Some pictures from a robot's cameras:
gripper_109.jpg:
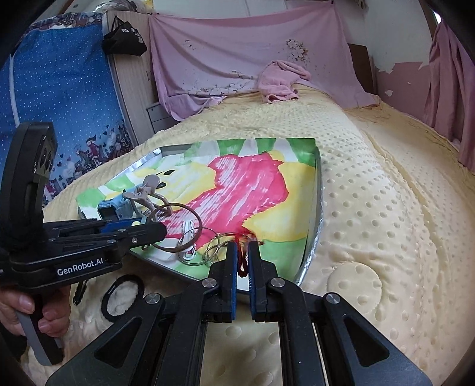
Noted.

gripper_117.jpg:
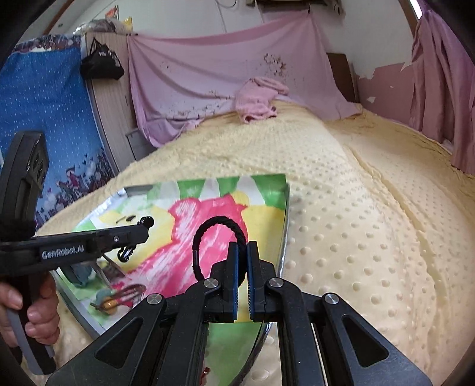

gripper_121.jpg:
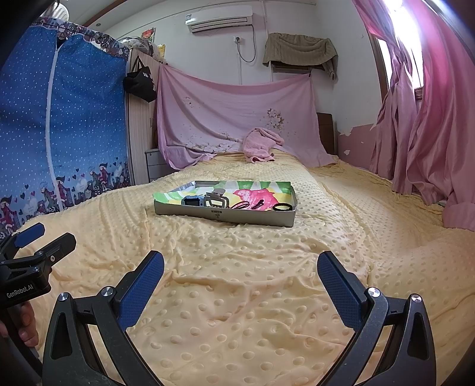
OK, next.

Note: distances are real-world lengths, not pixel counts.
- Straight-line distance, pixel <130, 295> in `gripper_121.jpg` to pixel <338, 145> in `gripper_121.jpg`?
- 209.9 centimeters
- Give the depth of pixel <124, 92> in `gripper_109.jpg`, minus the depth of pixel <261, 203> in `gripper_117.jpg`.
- 77.7 centimeters
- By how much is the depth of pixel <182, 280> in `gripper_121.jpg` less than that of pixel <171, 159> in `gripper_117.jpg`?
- 34.4 centimeters
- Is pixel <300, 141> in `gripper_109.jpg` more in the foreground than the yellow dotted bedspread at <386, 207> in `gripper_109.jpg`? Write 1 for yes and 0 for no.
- 0
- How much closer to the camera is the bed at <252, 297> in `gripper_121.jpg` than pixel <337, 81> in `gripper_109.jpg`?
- 84.2 centimeters
